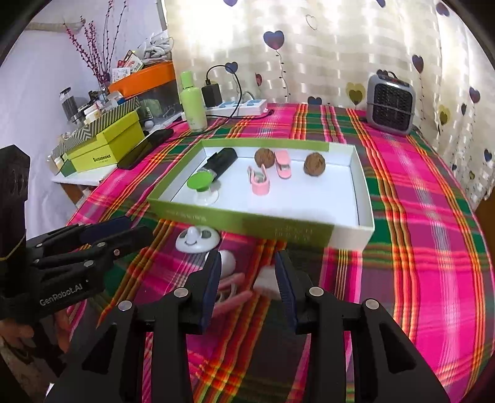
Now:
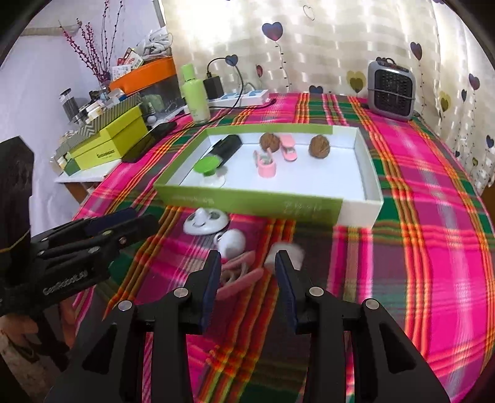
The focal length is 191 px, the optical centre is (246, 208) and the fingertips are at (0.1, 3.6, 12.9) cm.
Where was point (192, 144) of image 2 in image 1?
[187, 156]
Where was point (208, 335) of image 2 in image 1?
[198, 351]
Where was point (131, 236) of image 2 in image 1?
[125, 248]
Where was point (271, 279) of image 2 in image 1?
[260, 299]
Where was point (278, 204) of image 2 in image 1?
[269, 224]
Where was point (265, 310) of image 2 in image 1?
[253, 329]
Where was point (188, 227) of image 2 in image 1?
[180, 245]
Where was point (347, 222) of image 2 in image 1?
[338, 245]
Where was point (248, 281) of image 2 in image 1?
[236, 302]
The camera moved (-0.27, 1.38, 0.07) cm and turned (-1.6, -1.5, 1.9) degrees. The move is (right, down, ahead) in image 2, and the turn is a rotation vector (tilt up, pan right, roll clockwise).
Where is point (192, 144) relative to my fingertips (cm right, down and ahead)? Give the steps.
In image 1: (187, 156)
Lens distortion: small
With the camera's turn undone = (187, 156) rotated by (1.6, 1.5, -1.9) degrees = (190, 153)
Parallax in y = 153 − 144 = 9 px, too small to triangulate
Estimated depth ≈ 26.9 cm
Right of the camera ≈ -8.1 cm
Down from the camera ≈ -9.5 cm
Offset = (right, down, depth) − fingertips = (-8.1, -9.5, 26.9) − (0.1, 3.6, 12.9) = (-8.2, -13.1, 14.0) cm
Between the fingers? no
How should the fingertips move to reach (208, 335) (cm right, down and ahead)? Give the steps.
In image 1: (198, 351)
Lens distortion: too large to triangulate
Estimated depth ≈ 12.1 cm
Right of the camera ≈ -2.9 cm
Down from the camera ≈ 9.8 cm
Offset = (right, down, depth) − fingertips = (-2.9, 9.8, 12.1) − (0.1, 3.6, 12.9) = (-3.0, 6.2, -0.8) cm
Between the fingers? no
